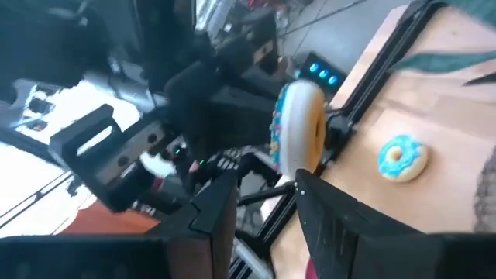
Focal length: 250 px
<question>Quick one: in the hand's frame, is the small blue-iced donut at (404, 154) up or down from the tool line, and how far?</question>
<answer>down by 11.5cm</answer>
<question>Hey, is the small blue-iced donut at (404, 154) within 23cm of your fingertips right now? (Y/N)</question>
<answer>N</answer>
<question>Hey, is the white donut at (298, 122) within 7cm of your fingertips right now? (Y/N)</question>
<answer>Y</answer>
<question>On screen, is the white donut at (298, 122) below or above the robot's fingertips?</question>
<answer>above</answer>
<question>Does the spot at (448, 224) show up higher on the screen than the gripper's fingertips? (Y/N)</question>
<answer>N</answer>
